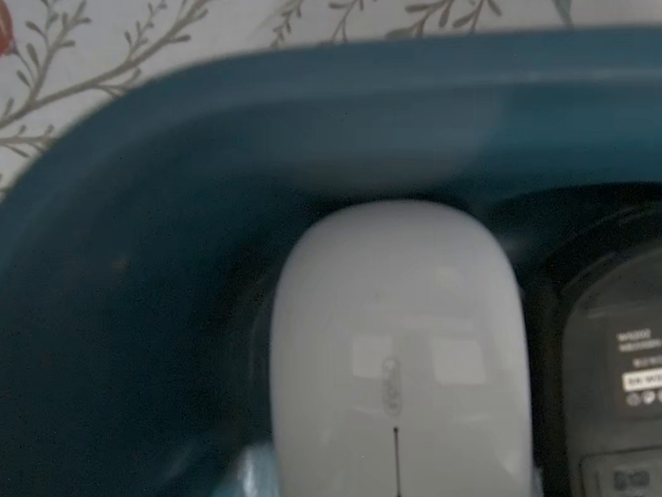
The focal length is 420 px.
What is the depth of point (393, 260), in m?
0.087
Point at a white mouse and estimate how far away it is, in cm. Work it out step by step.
Pixel: (399, 339)
Edge pixels: (274, 437), (529, 424)
Size in the image = √((529 − 274)² + (437 − 424)²) = 255 px
True size ≈ 5.4 cm
Depth = focal length × true size ÷ size in the image = 420 × 5.4 ÷ 255 = 8.9 cm
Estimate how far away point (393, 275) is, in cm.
8.7
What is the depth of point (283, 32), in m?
0.107
